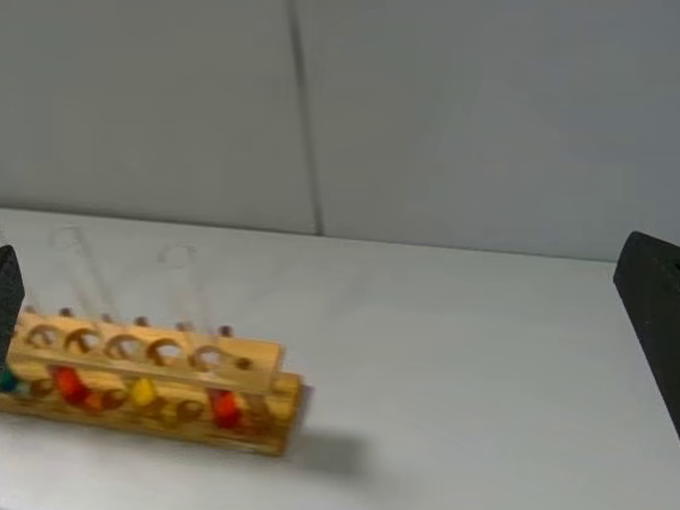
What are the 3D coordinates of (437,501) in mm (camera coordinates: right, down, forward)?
(62, 159, 502)

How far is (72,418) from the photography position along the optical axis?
55.1 cm

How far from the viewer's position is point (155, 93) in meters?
0.602

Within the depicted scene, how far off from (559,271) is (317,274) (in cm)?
19.1

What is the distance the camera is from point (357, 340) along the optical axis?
1.953 feet

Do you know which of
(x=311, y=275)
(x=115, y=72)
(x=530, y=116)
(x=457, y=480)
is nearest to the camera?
(x=457, y=480)

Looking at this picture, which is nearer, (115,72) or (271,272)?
(115,72)

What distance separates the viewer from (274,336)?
604 millimetres

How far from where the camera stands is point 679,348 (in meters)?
0.113

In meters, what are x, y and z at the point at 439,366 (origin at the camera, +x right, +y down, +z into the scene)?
(0.071, 0.082, 0.575)

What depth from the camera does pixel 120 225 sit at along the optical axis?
710 mm

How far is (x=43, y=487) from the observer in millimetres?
521

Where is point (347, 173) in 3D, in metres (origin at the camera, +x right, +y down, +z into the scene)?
(0.004, -0.064, 0.623)

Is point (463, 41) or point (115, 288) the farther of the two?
point (115, 288)

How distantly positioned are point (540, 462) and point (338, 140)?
27.2 centimetres

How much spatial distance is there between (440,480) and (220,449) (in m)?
0.151

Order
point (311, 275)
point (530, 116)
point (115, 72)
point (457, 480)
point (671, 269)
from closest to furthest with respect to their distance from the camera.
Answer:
point (671, 269)
point (457, 480)
point (530, 116)
point (115, 72)
point (311, 275)

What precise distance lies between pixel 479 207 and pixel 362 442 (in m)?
0.209

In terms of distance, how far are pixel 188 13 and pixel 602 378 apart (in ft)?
1.264

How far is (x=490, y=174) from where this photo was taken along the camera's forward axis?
0.595 meters

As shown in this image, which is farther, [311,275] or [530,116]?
[311,275]

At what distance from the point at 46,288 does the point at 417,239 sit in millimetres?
323

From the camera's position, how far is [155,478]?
52.2 cm
